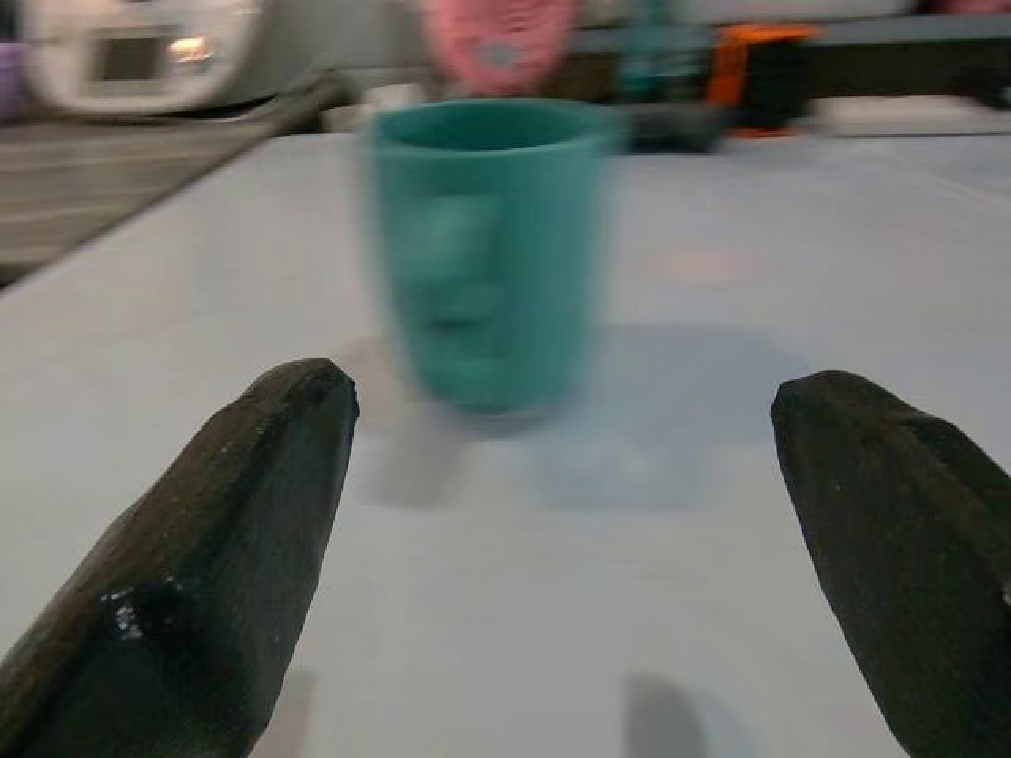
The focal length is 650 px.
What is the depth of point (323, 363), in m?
0.096
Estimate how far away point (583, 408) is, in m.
0.231
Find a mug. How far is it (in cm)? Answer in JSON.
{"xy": [487, 250], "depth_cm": 17.4}
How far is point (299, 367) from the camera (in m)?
0.093
